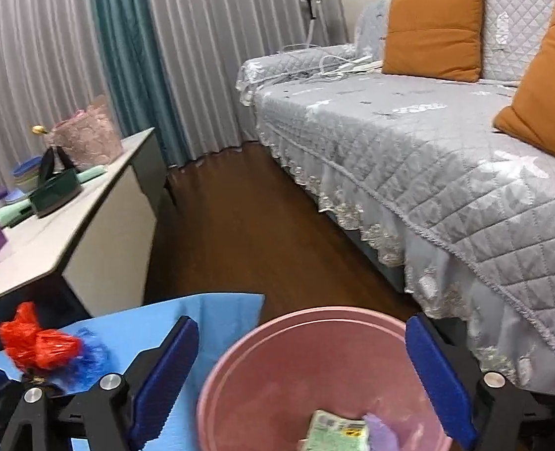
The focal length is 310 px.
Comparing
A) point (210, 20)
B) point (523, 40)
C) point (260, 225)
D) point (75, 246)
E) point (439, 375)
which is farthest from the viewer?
point (210, 20)

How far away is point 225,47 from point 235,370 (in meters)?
2.058

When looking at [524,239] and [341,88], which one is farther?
[341,88]

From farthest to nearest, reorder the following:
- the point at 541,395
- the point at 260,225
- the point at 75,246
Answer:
the point at 260,225
the point at 75,246
the point at 541,395

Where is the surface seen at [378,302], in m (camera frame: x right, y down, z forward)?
(0.239, 0.182, 0.676)

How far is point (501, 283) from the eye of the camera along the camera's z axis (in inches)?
11.00

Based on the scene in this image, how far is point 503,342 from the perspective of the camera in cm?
27.7

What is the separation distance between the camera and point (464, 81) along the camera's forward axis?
2.591 feet

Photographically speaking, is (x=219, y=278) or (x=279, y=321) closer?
(x=279, y=321)

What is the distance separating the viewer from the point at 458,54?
772 mm

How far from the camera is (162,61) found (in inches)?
67.94

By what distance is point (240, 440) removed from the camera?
0.291 m

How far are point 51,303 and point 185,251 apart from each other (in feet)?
2.491

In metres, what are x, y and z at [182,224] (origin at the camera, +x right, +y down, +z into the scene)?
(-0.412, -0.007, 1.282)

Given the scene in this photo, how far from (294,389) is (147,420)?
358 millimetres

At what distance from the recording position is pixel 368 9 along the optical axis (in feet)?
4.371

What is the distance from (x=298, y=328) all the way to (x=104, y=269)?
35.4 cm

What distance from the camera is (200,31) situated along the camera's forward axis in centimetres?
171.1

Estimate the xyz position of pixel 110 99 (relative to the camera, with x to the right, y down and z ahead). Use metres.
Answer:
(-1.153, -0.867, 1.735)

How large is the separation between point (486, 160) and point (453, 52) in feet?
2.630

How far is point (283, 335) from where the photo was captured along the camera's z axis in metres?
0.345

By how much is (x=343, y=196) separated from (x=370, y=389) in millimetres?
457

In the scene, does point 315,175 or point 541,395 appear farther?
point 315,175
